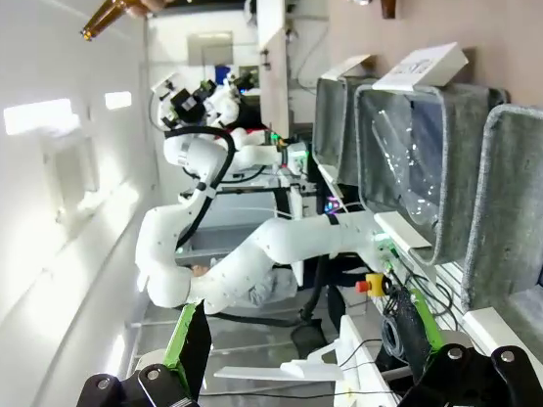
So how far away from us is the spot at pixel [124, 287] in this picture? 3.75 m.
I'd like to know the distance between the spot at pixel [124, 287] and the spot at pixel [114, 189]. 1.11 m.
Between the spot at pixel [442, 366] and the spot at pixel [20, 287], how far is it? 2.50 m.
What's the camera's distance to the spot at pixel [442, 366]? 0.09 m.
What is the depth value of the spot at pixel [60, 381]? 2.08 m.
